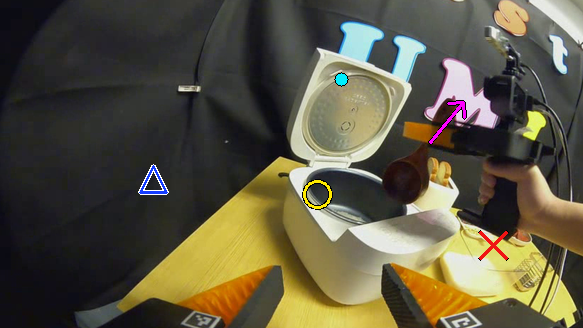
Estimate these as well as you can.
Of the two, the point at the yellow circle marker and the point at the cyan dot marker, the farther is the point at the yellow circle marker.
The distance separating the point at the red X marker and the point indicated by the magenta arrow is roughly sixty-two centimetres.
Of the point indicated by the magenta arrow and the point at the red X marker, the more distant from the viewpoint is the point indicated by the magenta arrow.
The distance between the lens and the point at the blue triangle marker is seventy-four centimetres.
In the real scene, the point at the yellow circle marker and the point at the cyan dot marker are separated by twenty-six centimetres, point to point.
